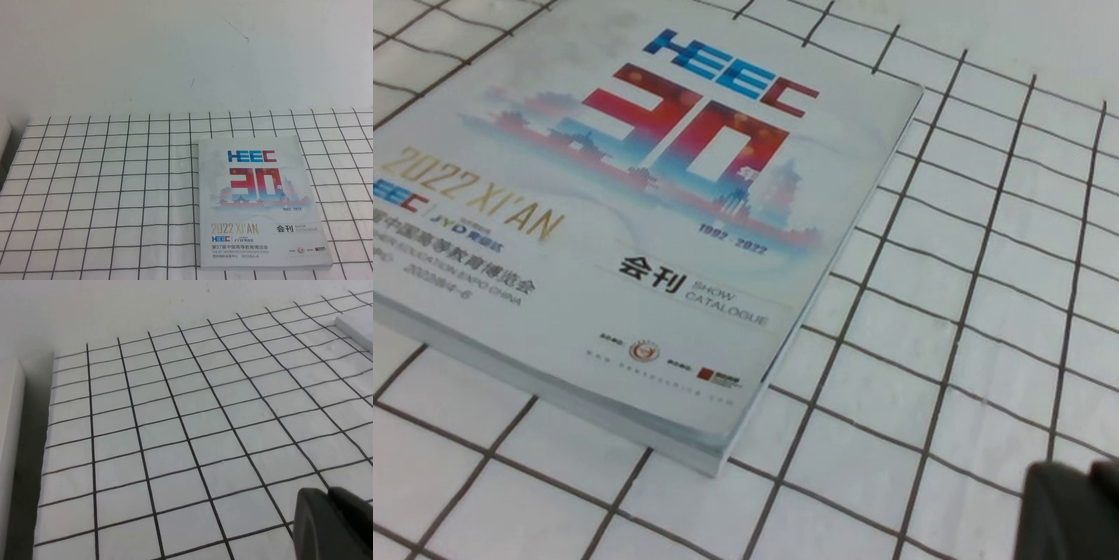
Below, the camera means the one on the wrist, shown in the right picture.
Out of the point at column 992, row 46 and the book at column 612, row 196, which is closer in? the book at column 612, row 196
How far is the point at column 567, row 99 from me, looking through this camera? 42.5 cm
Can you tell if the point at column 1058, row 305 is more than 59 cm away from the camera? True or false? false
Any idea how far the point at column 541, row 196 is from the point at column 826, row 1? 27.8 cm
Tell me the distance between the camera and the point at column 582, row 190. 38.0 cm
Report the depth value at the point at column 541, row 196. 37.2 cm
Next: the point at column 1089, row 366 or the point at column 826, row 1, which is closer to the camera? the point at column 1089, row 366
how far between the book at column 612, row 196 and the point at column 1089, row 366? 22.7 cm
